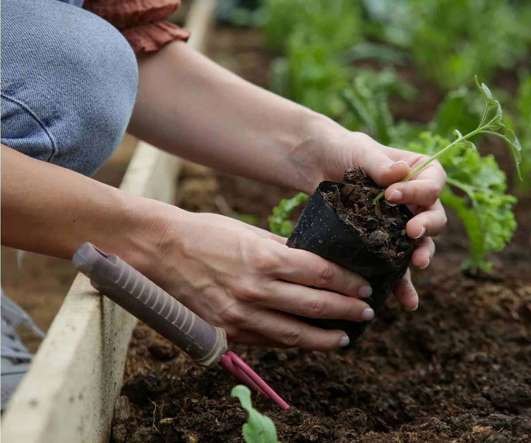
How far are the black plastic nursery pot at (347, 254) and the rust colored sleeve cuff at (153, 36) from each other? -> ~30.0 cm
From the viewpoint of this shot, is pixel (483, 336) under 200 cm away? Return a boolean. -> true
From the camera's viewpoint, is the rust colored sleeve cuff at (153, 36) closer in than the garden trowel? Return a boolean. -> false
